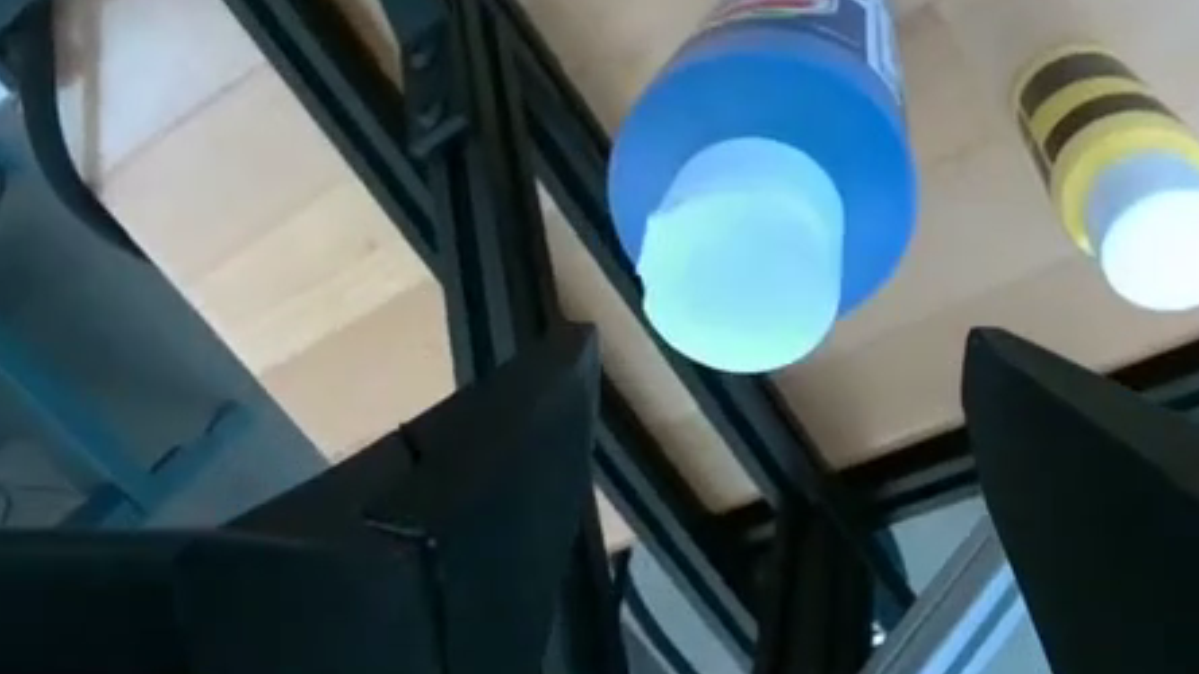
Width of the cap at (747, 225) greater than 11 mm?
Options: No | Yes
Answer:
Yes
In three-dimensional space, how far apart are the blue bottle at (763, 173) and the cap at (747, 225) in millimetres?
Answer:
9 mm
